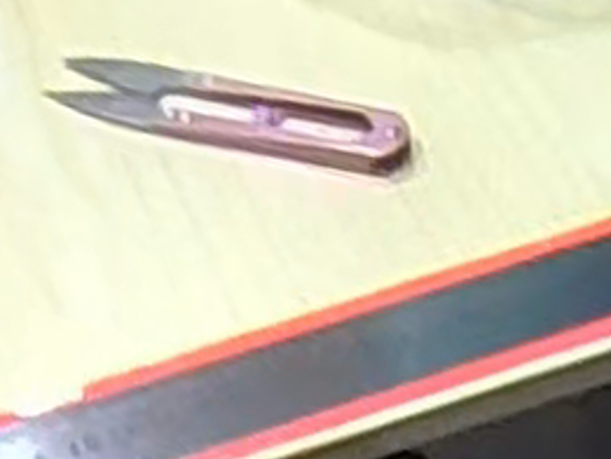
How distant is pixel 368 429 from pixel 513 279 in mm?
59

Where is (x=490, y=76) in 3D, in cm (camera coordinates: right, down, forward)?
(5.2, -4.3, 48.0)

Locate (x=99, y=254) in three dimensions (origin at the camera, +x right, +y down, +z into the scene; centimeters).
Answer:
(-5.3, 0.6, 44.3)

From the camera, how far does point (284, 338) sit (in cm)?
42.5

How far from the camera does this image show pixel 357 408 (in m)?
0.411

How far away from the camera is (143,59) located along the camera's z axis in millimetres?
489

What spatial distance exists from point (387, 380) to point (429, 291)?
0.027 m

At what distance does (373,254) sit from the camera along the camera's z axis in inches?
17.34

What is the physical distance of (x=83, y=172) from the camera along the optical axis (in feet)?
1.525

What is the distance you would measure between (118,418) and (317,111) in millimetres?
108

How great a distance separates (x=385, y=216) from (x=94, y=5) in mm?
121

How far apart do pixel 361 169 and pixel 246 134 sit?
3.4 cm

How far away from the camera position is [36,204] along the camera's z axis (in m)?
0.457

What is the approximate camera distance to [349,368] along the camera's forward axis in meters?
0.421

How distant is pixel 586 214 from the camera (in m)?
0.446

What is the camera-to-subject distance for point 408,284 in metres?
0.434

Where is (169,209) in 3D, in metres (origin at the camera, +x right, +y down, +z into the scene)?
(-0.036, -0.005, 0.453)
